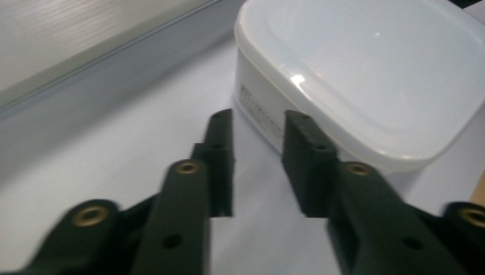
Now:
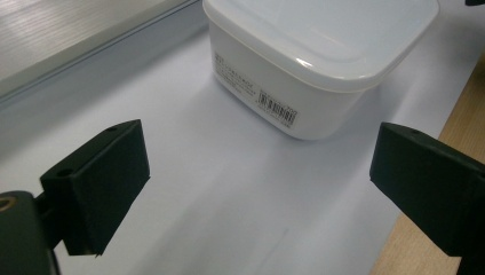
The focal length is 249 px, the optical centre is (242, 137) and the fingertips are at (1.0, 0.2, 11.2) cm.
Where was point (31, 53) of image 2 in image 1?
[32, 58]
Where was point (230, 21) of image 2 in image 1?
[267, 62]
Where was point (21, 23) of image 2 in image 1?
[19, 19]
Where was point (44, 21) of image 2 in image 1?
[46, 18]
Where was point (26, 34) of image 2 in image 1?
[26, 35]
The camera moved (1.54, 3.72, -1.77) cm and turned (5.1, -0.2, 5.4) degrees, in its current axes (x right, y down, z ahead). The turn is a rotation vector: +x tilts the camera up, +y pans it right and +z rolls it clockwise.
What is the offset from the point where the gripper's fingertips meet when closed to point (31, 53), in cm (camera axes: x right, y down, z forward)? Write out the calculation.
Same point in image 1: (32, 58)
Lens distortion: small
Corrected for the turn = (32, 58) rotated by (-5.1, 0.2, -5.4) degrees = (32, 101)
Disparity in y = 101 − 53 = 48 px
Pixels from centre = 101 − 137 = -36 px
Depth = (focal length × move down − pixels from centre × move ahead) ÷ disparity = (249 × 3.72 − (-36) × (-1.77)) ÷ 48 = (926.28 − 63.72) ÷ 48 = 862.56 ÷ 48 = 18.0 cm
Right of the camera ≈ -15.4 cm
Down from the camera ≈ -6.2 cm
From the fingertips = (right, down, depth) − fingertips = (-15.4, -6.2, 18.0) − (1.0, 0.2, 11.2) = (-16.4, -6.4, 6.8) cm
Between the fingers? no
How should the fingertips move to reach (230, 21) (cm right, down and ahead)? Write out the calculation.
Same point in image 1: (267, 62)
Lens distortion: small
Corrected for the turn = (267, 62) rotated by (-5.1, 0.2, -5.4) degrees = (261, 84)
Disparity in y = 84 − 21 = 63 px
Pixels from centre = 84 − 137 = -53 px
Depth = (focal length × move down − pixels from centre × move ahead) ÷ disparity = (249 × 3.72 − (-53) × (-1.77)) ÷ 63 = (926.28 − 93.81) ÷ 63 = 832.47 ÷ 63 = 13.2 cm
Right of the camera = (x − centre x) × depth ÷ focal length = (230 − 242) × 13.2 ÷ 249 = -0.6 cm
Down from the camera = (y − centre y) × depth ÷ focal length = (21 − 137) × 13.2 ÷ 249 = -6.1 cm
From the fingertips = (right, down, depth) − fingertips = (-0.6, -6.1, 13.2) − (1.0, 0.2, 11.2) = (-1.6, -6.3, 2.0) cm
Between the fingers? no
